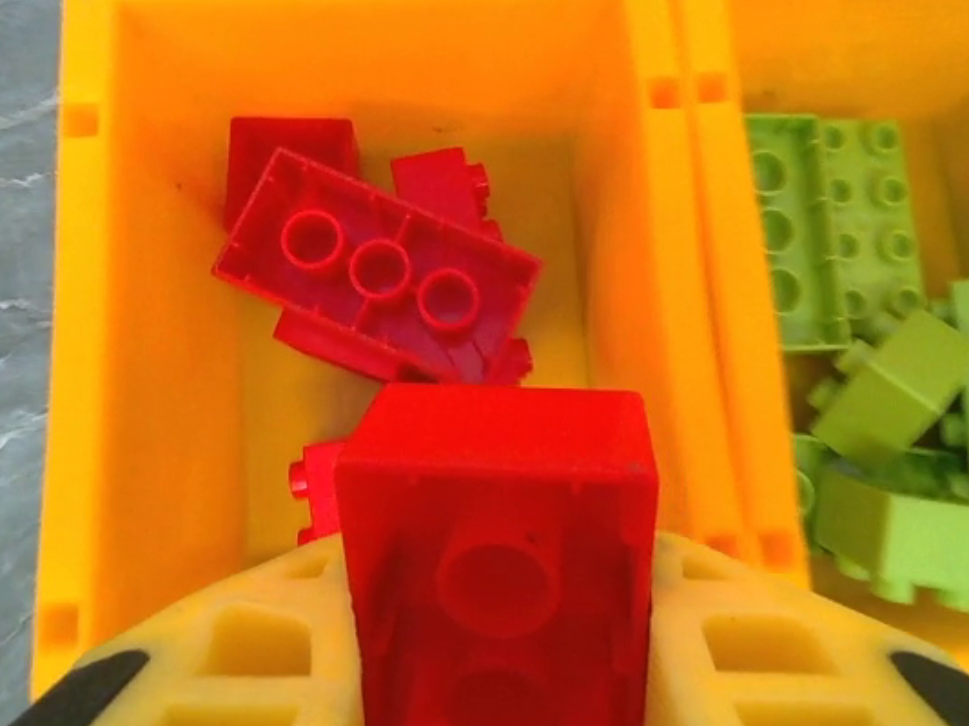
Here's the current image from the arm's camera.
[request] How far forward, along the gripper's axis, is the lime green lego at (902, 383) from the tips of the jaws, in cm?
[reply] ~7.5 centimetres
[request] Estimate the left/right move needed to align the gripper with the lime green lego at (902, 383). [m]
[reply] 0.093 metres right
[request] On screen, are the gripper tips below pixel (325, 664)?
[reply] no
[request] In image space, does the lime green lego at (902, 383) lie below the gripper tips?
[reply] no
